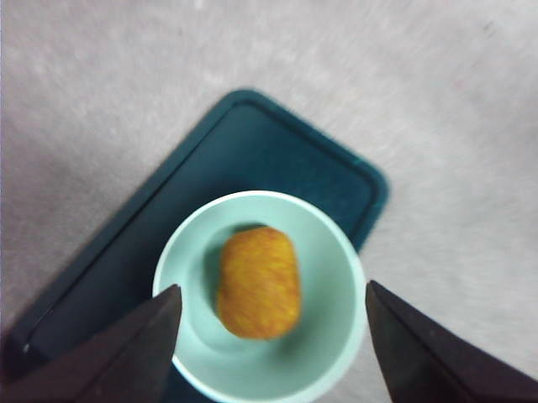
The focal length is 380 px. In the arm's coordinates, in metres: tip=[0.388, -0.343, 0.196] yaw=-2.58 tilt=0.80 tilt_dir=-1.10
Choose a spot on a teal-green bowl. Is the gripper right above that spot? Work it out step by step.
Teal-green bowl: at (333, 335)
Where the gripper would land: (259, 334)
Offset right in the picture ≈ 0.044 m
Offset up in the picture ≈ -0.001 m
Picture right, in the arm's axes = (cos(yaw), sin(yaw)) = (cos(-2.58), sin(-2.58)) = (-0.846, -0.533)
Picture up, in the arm's axes = (-sin(yaw), cos(yaw)) = (0.533, -0.846)
Move = offset right * picture right + offset up * picture up = 0.044 * (-0.846, -0.533) + (-0.001) * (0.533, -0.846) = (-0.038, -0.023) m
Target = tip + move = (0.388, -0.343) + (-0.038, -0.023) = (0.350, -0.366) m
Distance to move = sqrt((-0.038)^2 + (-0.023)^2) = 0.044 m
Lined up (within 0.02 m)? 0.044 >= 0.02, so no
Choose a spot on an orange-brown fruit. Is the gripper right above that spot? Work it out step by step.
Orange-brown fruit: at (258, 283)
Where the gripper would land: (259, 334)
Offset right in the picture ≈ -0.001 m
Offset up in the picture ≈ 0.028 m
Picture right, in the arm's axes = (cos(yaw), sin(yaw)) = (cos(-2.58), sin(-2.58)) = (-0.846, -0.533)
Picture up, in the arm's axes = (-sin(yaw), cos(yaw)) = (0.533, -0.846)
Move = offset right * picture right + offset up * picture up = -0.001 * (-0.846, -0.533) + 0.028 * (0.533, -0.846) = (0.016, -0.023) m
Target = tip + move = (0.388, -0.343) + (0.016, -0.023) = (0.404, -0.366) m
Distance to move = sqrt(0.016^2 + (-0.023)^2) = 0.028 m
Lined up (within 0.02 m)? 0.028 >= 0.02, so no
